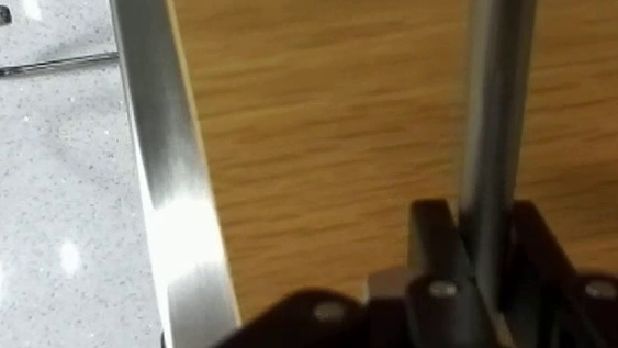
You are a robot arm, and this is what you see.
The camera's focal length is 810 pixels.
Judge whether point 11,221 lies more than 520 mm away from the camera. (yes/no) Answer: yes
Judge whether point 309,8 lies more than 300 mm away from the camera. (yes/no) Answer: no
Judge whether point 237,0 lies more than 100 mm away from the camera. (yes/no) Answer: yes
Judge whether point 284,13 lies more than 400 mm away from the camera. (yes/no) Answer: no
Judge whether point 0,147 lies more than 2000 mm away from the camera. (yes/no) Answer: no
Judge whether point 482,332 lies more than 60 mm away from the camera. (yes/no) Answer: yes
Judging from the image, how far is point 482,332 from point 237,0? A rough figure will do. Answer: 92 mm
